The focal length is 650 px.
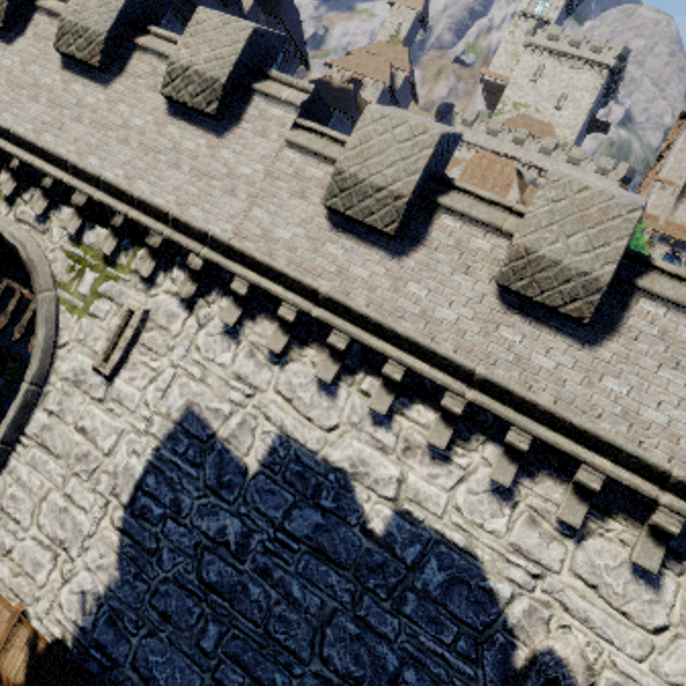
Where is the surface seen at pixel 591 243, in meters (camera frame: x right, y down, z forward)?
(3.40, -1.42, 9.32)

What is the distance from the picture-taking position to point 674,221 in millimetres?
47730

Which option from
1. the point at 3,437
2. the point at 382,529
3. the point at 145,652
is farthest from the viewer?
the point at 3,437

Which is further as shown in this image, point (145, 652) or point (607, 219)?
point (145, 652)

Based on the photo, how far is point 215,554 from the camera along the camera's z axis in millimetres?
11311

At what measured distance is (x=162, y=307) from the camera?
11.9 meters

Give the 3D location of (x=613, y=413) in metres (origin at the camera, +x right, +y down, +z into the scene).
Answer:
(3.63, 0.86, 9.60)

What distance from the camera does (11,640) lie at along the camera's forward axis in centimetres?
1187

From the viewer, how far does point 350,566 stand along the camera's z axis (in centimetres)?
1078

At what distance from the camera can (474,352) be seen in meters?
10.1

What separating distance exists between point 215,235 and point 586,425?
6.46 meters

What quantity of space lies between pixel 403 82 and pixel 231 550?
198 ft

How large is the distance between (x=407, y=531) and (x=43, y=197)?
937cm

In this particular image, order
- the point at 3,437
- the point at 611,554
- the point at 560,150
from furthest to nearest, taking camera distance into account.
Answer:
the point at 560,150
the point at 3,437
the point at 611,554

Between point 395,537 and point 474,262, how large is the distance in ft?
14.2

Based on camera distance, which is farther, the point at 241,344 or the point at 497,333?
the point at 241,344

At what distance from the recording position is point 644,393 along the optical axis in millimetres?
9534

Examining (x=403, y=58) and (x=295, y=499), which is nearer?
(x=295, y=499)

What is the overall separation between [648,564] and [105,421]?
8.74 meters

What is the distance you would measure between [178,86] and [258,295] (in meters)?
4.17

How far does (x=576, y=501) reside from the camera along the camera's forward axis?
9983 millimetres

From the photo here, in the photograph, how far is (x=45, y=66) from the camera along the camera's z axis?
41.3 ft

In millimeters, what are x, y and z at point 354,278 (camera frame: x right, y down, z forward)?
(163, -1080, 10625)
